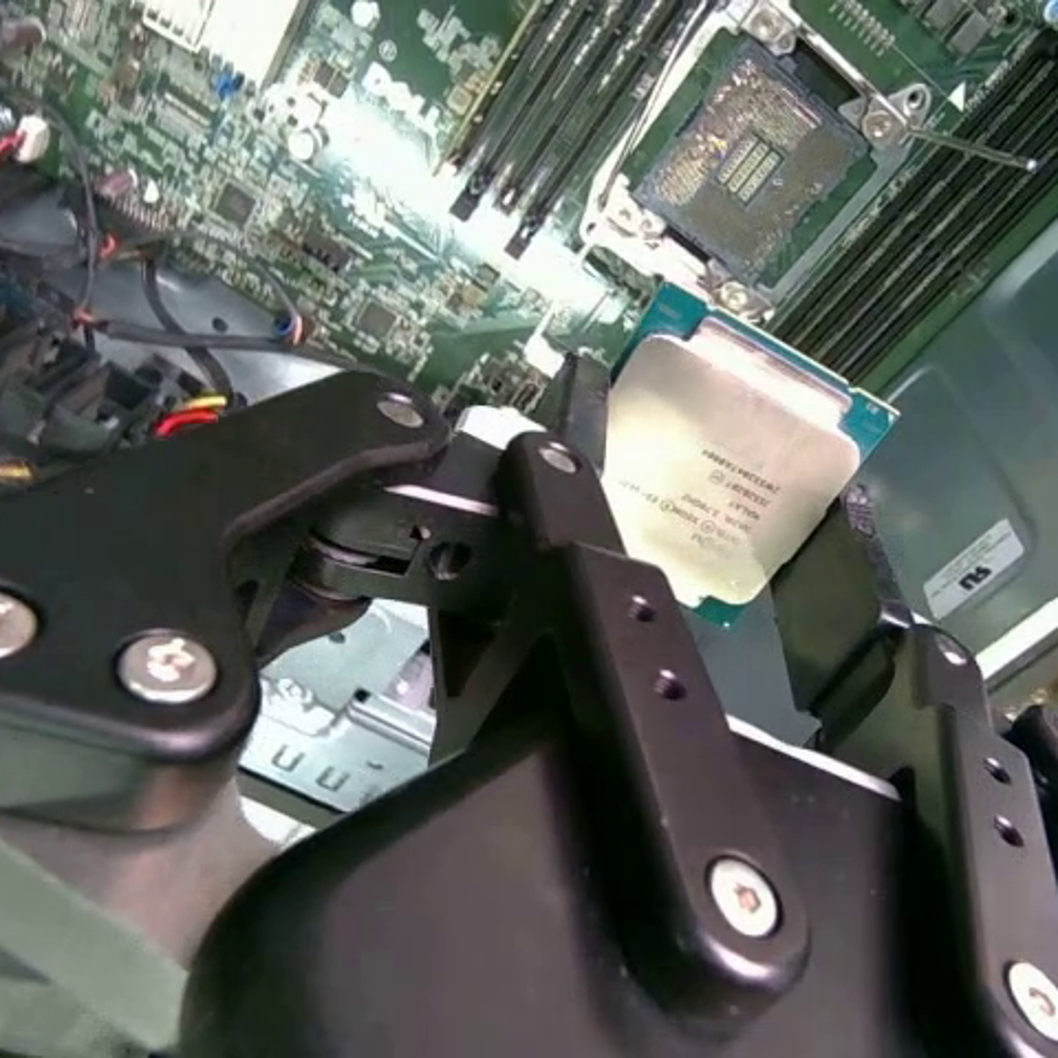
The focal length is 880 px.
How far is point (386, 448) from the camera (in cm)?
9.6
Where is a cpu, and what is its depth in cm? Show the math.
Position in the image: (735, 483)
Edge pixels: (609, 393), (816, 523)
Apparent span = √((816 − 609)² + (523 − 393)²) = 244 px
True span ≈ 4.2 cm
Distance = focal length × true span ÷ apparent span = 880 × 4.2 ÷ 244 = 15.1 cm
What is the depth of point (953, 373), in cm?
29.5
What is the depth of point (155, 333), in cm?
29.9
